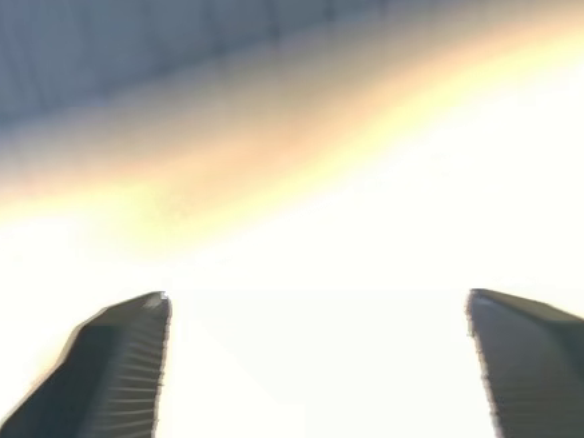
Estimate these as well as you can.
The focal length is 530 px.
* **distance from point (555, 327) to point (377, 229) (centimeters):** 13.3
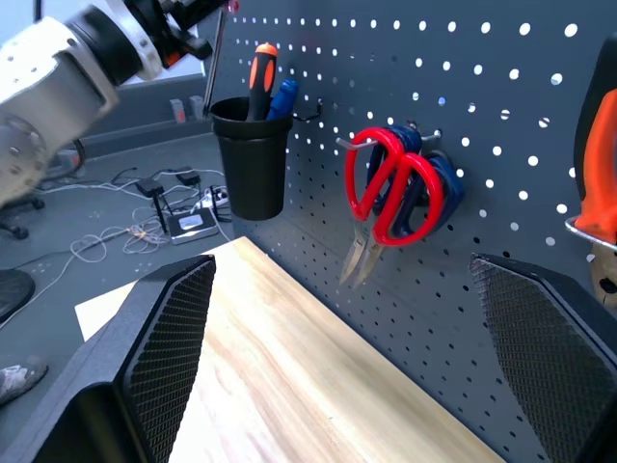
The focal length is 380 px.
* **distance from point (286, 103) to point (505, 274) (centimeters):** 34.0
